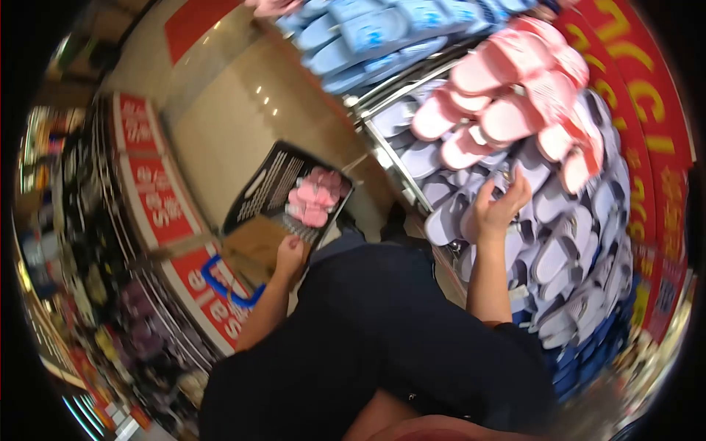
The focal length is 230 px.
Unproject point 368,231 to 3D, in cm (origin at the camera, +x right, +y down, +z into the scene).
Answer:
(6.2, 6.7, 135.4)

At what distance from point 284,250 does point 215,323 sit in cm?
88.7

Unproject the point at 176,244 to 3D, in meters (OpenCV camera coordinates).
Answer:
(-1.101, 0.145, 1.037)

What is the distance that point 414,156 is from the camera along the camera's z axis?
0.52 metres

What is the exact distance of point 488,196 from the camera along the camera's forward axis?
0.35 m

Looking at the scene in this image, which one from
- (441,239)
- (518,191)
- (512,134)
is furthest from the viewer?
(441,239)

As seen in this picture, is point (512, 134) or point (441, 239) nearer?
point (512, 134)

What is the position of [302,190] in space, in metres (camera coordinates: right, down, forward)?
(-0.306, -0.162, 1.217)

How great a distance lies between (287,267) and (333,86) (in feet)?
1.45

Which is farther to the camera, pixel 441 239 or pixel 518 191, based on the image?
pixel 441 239

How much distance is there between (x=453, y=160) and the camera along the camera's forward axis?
448mm

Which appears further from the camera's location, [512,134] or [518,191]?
[512,134]

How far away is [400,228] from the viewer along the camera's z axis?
124.8 cm

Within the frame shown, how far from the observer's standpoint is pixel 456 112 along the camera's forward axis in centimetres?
41.2

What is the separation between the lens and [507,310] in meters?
0.35

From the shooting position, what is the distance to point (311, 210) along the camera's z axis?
49.52 inches

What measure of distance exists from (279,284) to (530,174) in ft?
2.06

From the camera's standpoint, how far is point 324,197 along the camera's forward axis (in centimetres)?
118.0

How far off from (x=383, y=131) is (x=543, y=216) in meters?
0.46

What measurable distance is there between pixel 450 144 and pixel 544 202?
0.942 feet

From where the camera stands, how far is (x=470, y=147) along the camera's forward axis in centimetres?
43.4

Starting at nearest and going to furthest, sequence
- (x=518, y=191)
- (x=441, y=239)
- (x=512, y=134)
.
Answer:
1. (x=518, y=191)
2. (x=512, y=134)
3. (x=441, y=239)

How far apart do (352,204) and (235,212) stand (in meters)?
0.80
